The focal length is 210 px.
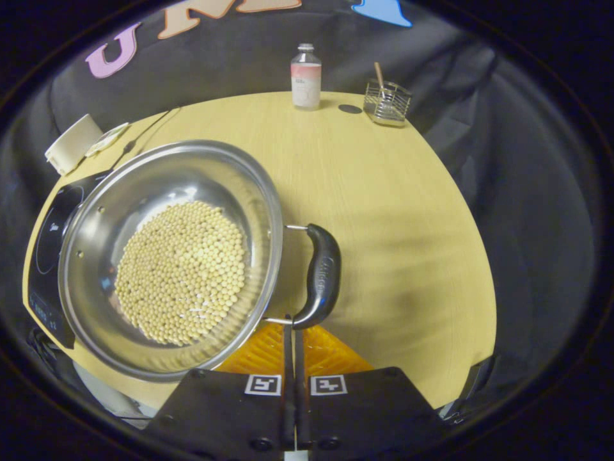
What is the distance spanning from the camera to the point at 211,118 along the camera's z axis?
0.380 meters

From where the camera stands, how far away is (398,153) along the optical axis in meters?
0.317

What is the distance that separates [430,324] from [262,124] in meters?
0.457

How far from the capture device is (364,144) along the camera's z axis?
1.067 ft

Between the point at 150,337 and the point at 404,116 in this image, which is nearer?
the point at 150,337

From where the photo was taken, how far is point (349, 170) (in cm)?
28.5

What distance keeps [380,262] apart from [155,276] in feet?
0.859

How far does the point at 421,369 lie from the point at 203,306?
246mm

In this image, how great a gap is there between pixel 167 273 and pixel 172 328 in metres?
0.073

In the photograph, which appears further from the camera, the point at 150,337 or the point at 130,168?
the point at 130,168

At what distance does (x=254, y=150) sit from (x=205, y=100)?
395mm

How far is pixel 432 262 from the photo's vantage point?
0.695 feet

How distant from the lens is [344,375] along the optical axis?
0.210ft

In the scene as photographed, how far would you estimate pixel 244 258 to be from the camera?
0.205m

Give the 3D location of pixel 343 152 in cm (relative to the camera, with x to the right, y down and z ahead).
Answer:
(6.0, -14.2, 30.8)

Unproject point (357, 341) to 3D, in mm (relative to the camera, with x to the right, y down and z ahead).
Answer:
(51, 120, 167)

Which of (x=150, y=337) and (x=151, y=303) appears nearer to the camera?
(x=150, y=337)

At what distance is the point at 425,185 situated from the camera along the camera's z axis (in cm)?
27.9

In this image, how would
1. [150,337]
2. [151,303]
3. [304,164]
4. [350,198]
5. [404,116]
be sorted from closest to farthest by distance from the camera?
[150,337] → [151,303] → [350,198] → [304,164] → [404,116]

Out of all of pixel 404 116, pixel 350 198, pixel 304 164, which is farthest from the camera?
pixel 404 116

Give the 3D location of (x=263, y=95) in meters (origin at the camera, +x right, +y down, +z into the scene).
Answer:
(-0.114, -0.435, 0.452)

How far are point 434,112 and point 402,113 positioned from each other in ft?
1.088

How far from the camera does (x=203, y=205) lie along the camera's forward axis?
0.773 ft
